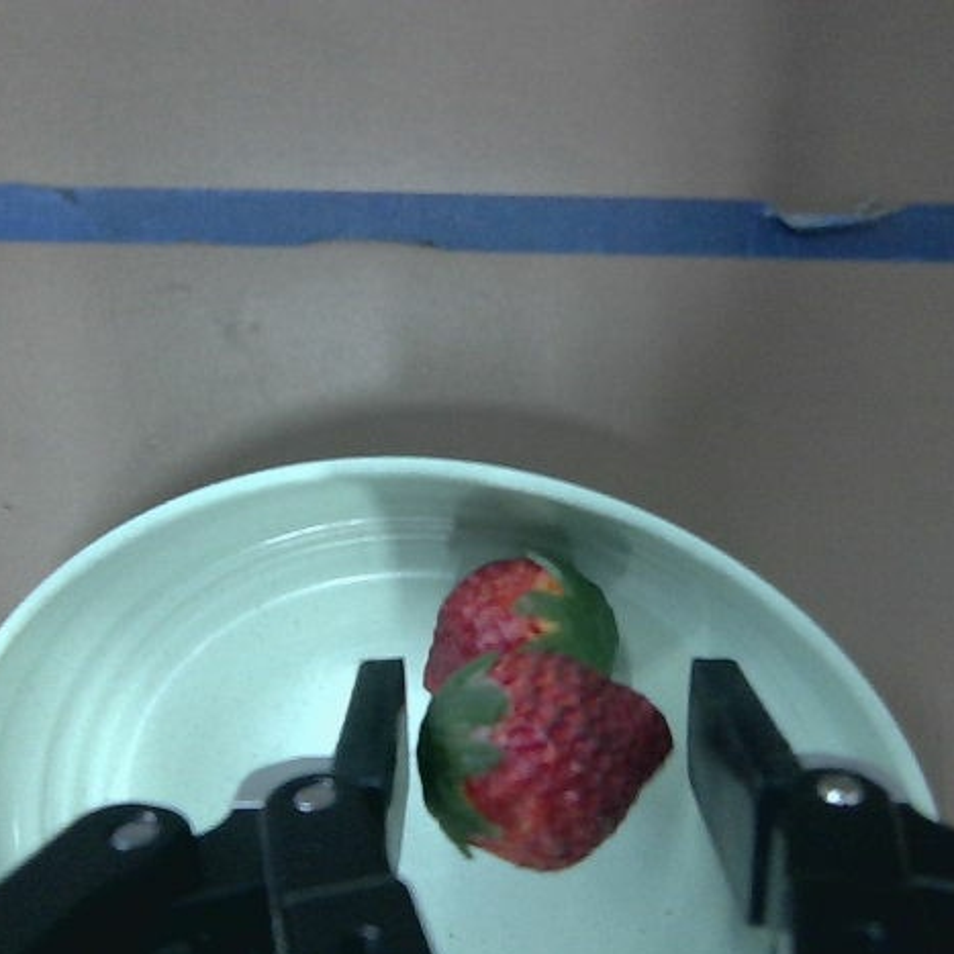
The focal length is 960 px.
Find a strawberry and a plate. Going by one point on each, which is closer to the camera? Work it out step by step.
Strawberry: at (536, 754), depth ≈ 13.8 cm
Plate: at (191, 652), depth ≈ 18.8 cm
Depths: 13.8 < 18.8
Closer to the camera: strawberry
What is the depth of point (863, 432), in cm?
17.4
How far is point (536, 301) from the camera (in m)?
0.172
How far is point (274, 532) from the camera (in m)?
0.171
